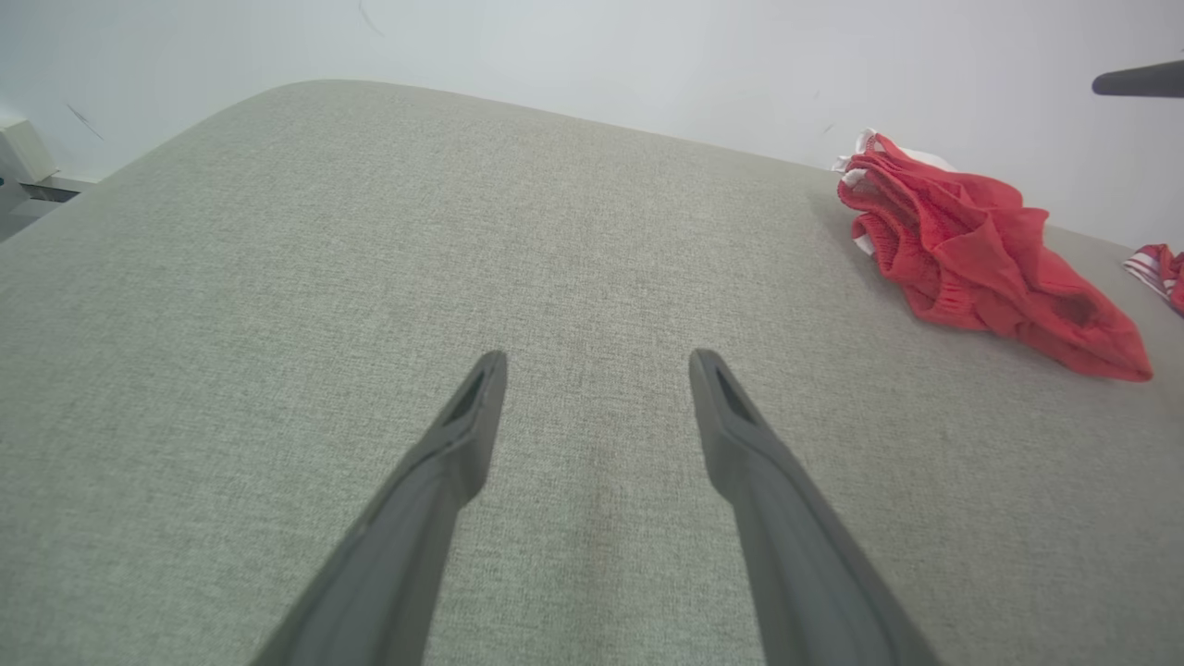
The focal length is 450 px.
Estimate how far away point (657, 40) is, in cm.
53.1
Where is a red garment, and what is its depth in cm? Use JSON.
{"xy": [947, 223], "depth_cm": 26.1}
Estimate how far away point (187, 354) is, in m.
0.18
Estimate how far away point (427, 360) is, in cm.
19.7
